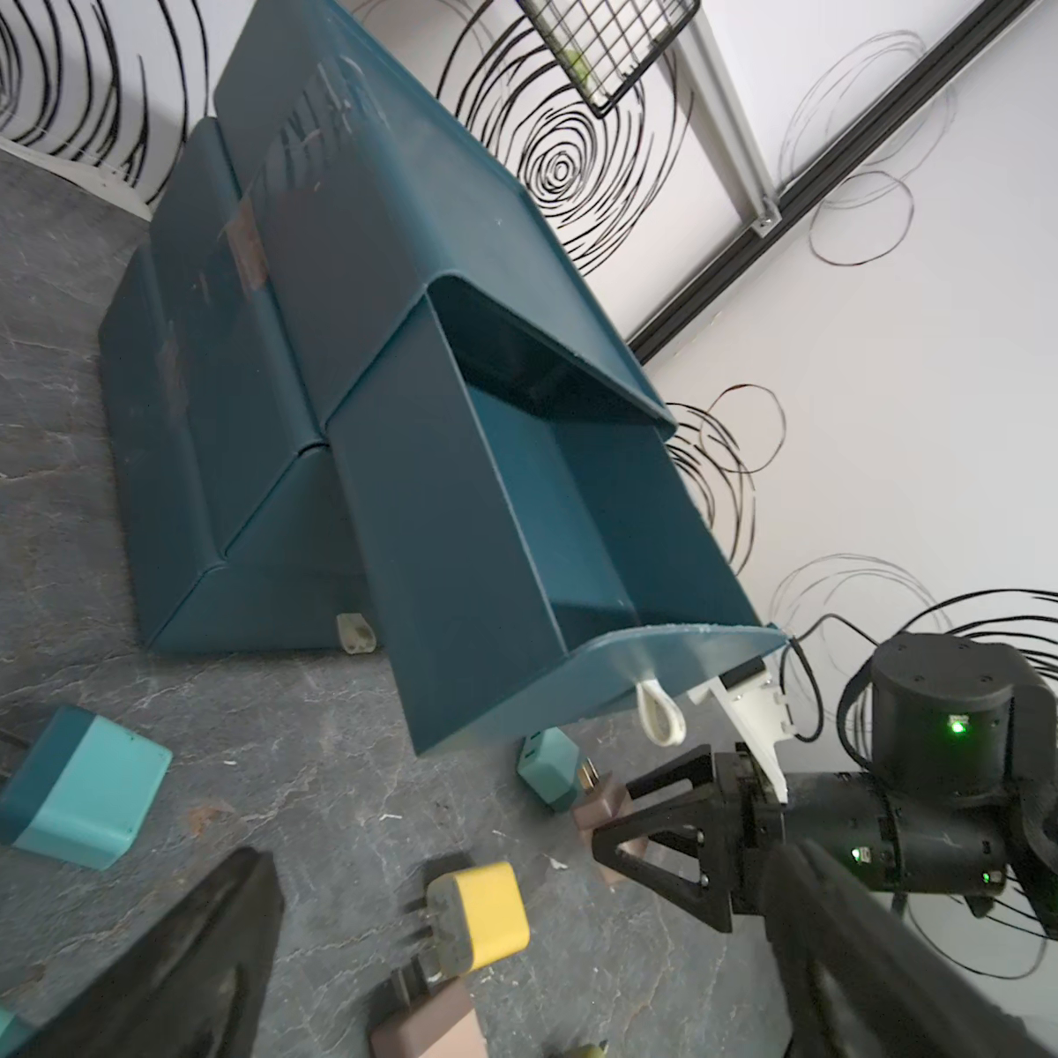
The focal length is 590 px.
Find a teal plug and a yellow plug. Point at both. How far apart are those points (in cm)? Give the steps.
Teal plug: at (71, 806), depth ≈ 20.5 cm
Yellow plug: at (477, 912), depth ≈ 29.9 cm
Difference in the image plane ≈ 16.2 cm
Depth difference = 29.9 − 20.5 = 9.4 cm
Total distance = √(difference in the image plane² + depth difference²) = √(16.2² + 9.4²) = 18.7 cm
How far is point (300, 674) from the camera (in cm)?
33.5
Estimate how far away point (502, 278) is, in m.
0.229
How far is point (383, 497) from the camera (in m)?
0.183
